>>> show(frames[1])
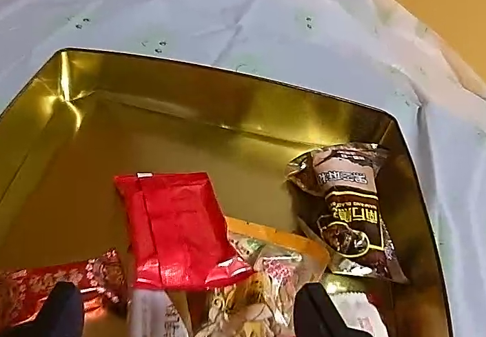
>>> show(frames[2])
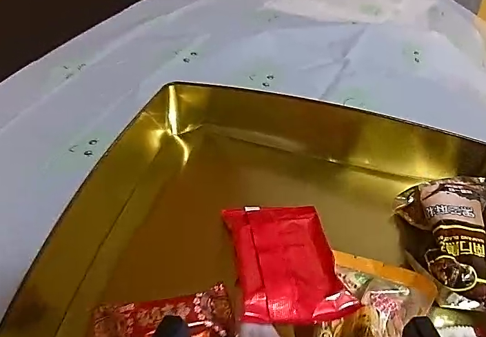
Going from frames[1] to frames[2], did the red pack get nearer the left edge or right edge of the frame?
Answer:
Right edge
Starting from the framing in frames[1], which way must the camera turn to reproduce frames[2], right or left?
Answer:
Left
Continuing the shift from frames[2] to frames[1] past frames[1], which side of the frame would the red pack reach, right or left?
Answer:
Left
